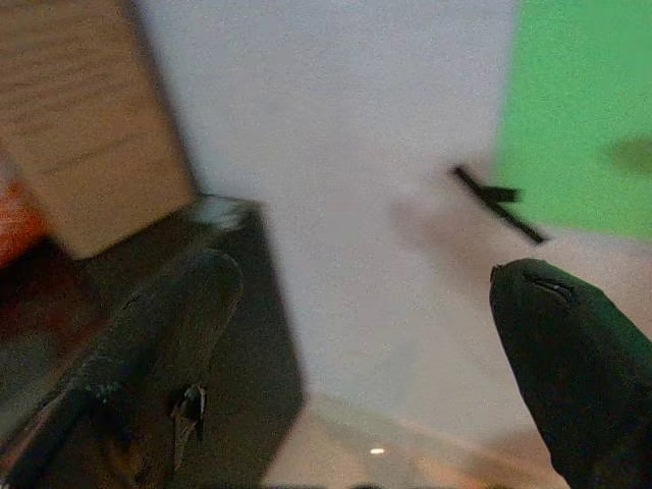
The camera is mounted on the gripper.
how far away is pixel (541, 249) from the camera in this shot -> 44.7cm
From this vantage point, how far off is pixel (633, 394)? -> 6.0cm
Which is more close to camera, pixel (395, 466) or pixel (121, 329)? -> pixel (121, 329)
Give me the depth of pixel (524, 263). -> 8.9cm
Need depth of pixel (535, 273) from the camera. -> 8.4cm
Find the distance between pixel (546, 284) and the camera. -> 8.1cm
Measure the straight-line distance from pixel (633, 394) to pixel (541, 249). -> 43.0cm
